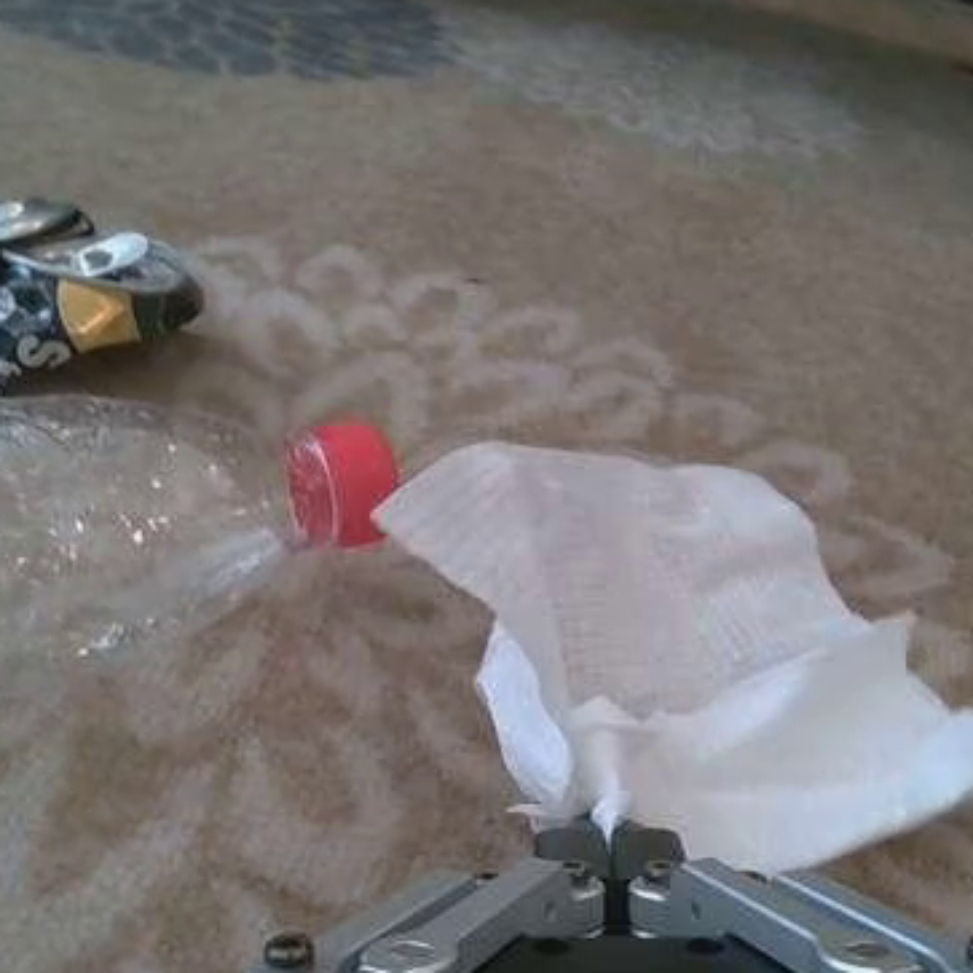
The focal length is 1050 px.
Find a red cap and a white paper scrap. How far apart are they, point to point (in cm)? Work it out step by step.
Red cap: pixel (344, 478), depth: about 26.0 cm
White paper scrap: pixel (698, 652), depth: about 25.1 cm
Difference in the image plane: about 9.6 cm
Depth difference = 26.0 - 25.1 = 0.9 cm
Total distance = sqrt(difference in the image plane^2 + depth difference^2) = sqrt(9.6^2 + 0.9^2) = 9.6 cm
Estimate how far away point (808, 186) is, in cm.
67.0
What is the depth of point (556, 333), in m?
0.43
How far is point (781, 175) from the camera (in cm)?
67.3
